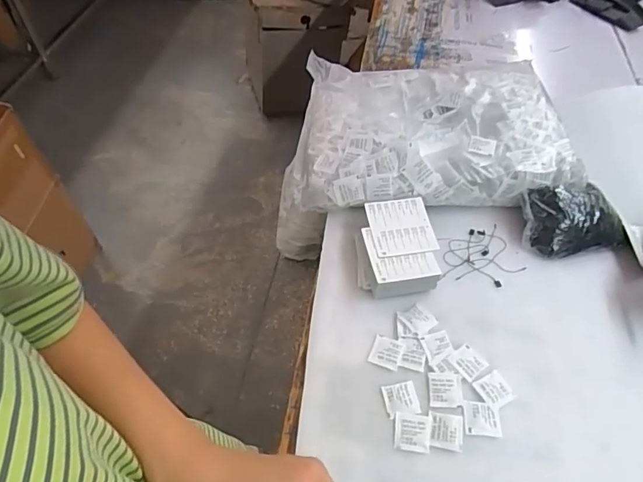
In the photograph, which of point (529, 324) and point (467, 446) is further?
point (529, 324)

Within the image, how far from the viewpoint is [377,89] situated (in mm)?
841

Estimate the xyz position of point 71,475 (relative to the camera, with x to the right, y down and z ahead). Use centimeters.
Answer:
(-10.6, 10.0, 19.6)

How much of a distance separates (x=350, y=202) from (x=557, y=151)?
0.335 metres

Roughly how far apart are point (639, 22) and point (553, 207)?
2.721 ft

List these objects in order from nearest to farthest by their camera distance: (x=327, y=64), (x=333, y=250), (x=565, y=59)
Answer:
1. (x=333, y=250)
2. (x=327, y=64)
3. (x=565, y=59)

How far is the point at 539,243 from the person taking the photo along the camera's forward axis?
697 millimetres

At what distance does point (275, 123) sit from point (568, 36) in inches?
51.25

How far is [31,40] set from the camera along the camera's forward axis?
2.306 metres

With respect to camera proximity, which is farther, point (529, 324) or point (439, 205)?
point (439, 205)

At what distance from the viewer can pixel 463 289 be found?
2.202ft

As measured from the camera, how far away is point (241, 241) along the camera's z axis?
1711 millimetres

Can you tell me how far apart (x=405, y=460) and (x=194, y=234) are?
1343 mm

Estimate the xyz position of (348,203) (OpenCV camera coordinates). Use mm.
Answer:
(43, -59, 730)

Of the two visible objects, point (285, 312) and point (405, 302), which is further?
point (285, 312)

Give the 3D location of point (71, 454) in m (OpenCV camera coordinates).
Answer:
(-0.109, 0.093, 0.201)

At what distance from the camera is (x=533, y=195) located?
707mm

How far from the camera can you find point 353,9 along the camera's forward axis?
72.76 inches

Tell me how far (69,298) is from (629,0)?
1465mm

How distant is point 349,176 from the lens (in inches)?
28.58

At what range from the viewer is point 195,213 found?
5.839 feet

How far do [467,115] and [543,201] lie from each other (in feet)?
0.619

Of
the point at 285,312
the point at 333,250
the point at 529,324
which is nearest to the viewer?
the point at 529,324
